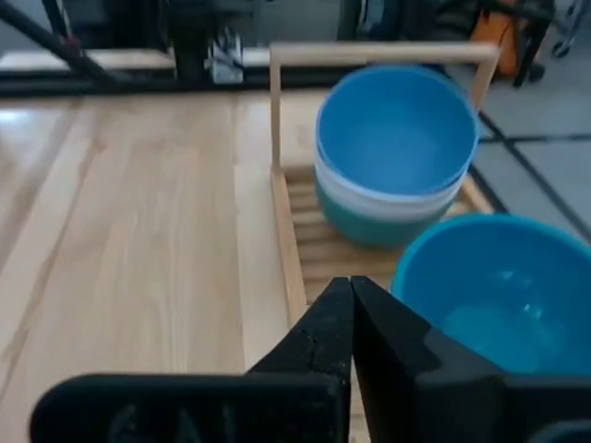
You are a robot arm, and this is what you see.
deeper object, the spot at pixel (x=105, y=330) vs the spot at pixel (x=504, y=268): the spot at pixel (x=105, y=330)
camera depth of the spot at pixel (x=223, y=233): 17.6 inches
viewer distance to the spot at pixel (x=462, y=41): 125.6 inches
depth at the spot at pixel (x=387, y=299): 3.4 inches
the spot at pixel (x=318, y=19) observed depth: 145.8 inches
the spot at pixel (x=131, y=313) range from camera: 14.6 inches
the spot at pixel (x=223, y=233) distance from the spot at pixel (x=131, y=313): 5.0 inches
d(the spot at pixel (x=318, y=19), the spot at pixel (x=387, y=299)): 161.3 inches
